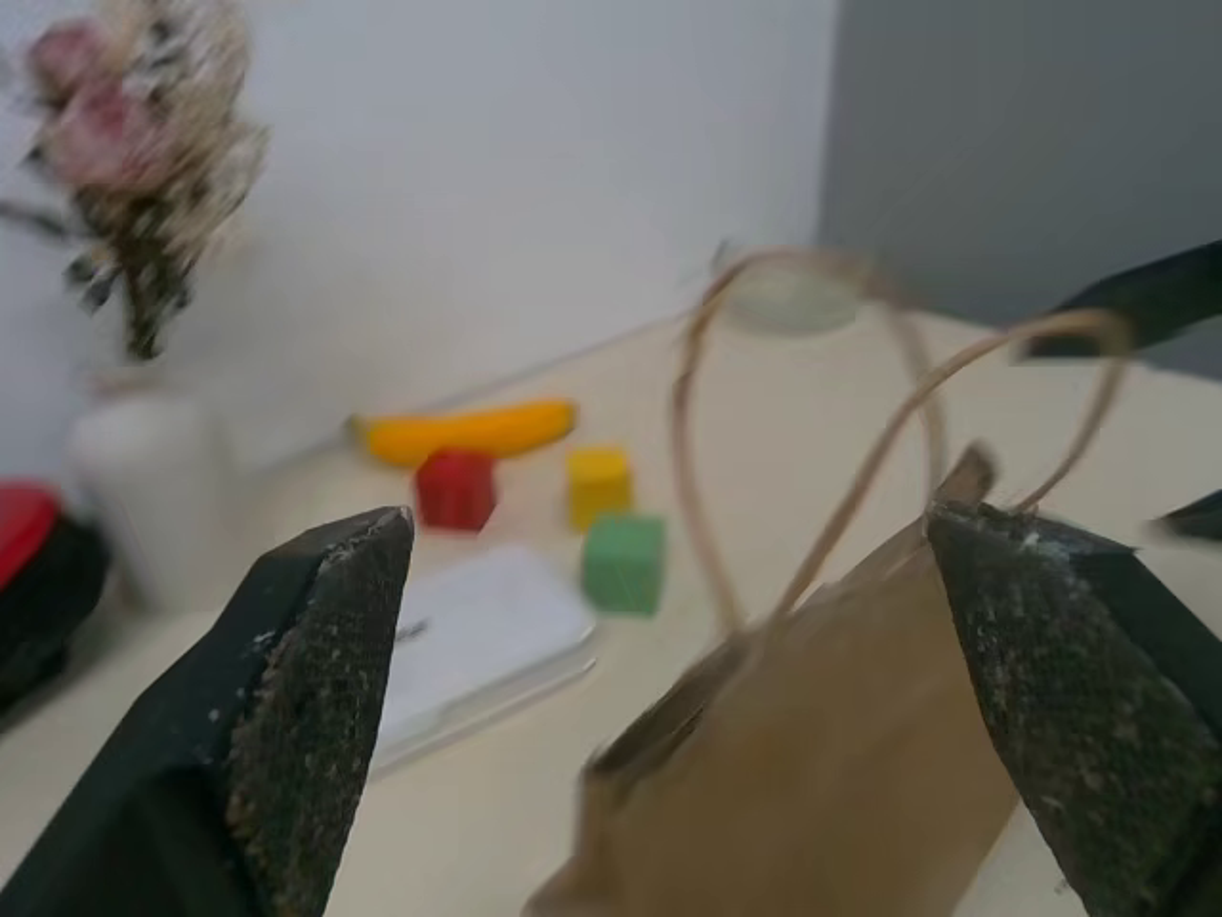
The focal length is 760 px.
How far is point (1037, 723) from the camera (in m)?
0.079
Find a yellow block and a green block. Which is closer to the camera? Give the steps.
Yellow block: pixel (600, 472), depth ≈ 48.0 cm
Green block: pixel (625, 545), depth ≈ 41.3 cm
Comparison: 41.3 < 48.0
Closer to the camera: green block
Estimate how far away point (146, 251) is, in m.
0.362
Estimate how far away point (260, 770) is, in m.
0.061
